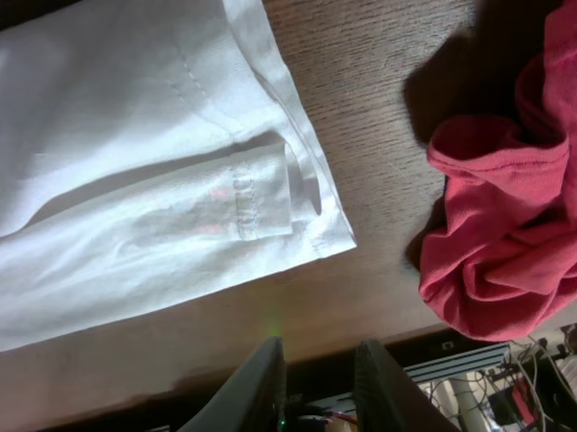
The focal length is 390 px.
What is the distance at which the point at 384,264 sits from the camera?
0.231m

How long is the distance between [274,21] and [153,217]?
0.086 m

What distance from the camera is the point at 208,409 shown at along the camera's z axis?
6.2 cm

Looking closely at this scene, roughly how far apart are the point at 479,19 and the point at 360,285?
164 mm

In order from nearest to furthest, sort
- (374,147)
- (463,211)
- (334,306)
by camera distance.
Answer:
(374,147) → (463,211) → (334,306)

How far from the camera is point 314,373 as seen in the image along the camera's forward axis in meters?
0.337

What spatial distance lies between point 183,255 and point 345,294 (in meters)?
0.113

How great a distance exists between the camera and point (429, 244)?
21.1cm

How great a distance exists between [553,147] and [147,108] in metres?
0.131

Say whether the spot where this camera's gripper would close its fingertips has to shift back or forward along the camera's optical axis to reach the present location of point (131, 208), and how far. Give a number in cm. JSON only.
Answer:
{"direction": "forward", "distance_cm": 6.0}

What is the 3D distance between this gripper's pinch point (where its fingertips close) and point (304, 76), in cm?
9.4

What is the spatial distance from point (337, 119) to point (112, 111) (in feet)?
0.257

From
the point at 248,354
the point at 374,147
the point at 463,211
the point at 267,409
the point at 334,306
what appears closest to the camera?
the point at 267,409

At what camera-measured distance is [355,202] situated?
0.188 meters

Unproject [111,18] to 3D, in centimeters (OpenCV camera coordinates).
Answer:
(-5.1, -5.8, 11.7)

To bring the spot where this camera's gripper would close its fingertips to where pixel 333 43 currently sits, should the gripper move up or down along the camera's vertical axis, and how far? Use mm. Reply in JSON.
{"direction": "up", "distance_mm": 92}

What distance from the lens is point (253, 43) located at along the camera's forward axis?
0.126 metres

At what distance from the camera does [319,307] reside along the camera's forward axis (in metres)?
0.261

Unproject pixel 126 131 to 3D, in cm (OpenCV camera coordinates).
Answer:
(-5.0, -2.7, 12.6)

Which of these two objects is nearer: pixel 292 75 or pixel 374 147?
pixel 292 75

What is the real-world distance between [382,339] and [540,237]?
173 mm

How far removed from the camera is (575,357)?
2283mm

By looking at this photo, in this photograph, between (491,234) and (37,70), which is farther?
(491,234)

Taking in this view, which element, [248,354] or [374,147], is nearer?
[374,147]

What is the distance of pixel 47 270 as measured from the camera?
0.578 feet

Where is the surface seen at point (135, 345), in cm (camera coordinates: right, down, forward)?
(-10.1, 8.6, 26.7)

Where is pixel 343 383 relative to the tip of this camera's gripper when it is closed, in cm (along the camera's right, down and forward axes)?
(3.9, 10.6, 23.0)
